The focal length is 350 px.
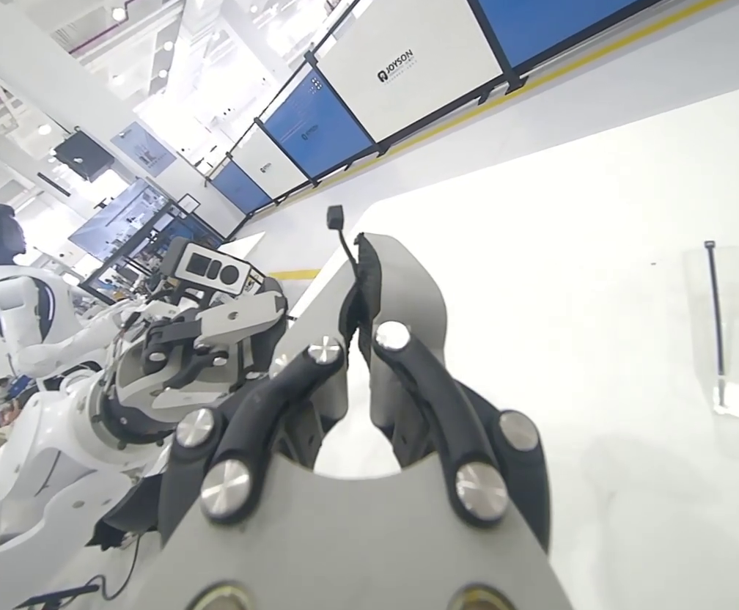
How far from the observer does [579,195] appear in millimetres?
361

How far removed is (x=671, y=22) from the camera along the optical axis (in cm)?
140.2

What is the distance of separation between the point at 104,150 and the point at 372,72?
168.43 inches

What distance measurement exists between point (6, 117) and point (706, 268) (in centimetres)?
696.7

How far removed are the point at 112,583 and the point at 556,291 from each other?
8.741 ft

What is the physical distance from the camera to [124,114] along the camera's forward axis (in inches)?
168.57

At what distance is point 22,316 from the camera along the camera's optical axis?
121.6cm

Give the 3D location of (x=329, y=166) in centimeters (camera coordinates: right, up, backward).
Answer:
(-42.1, 159.3, -356.4)

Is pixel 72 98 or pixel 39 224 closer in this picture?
pixel 72 98

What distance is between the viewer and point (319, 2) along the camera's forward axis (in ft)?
14.067

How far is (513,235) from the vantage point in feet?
1.292

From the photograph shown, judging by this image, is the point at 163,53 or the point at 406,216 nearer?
the point at 406,216

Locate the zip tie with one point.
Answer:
(342, 234)

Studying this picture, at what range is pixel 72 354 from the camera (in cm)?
122.7

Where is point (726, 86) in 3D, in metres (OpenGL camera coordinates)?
(1.253, 0.764, -1.066)

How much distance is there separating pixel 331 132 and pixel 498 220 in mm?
3217

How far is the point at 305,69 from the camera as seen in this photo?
8.692 feet
